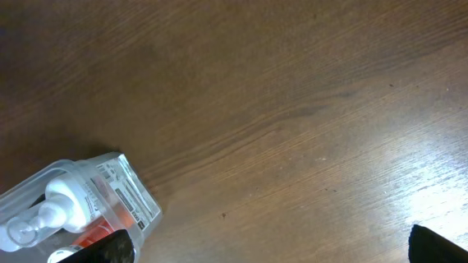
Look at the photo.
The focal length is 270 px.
Q1. The container at pixel column 83, row 194: nearer than 24 inches to the end effector's fingertips?
A1. yes

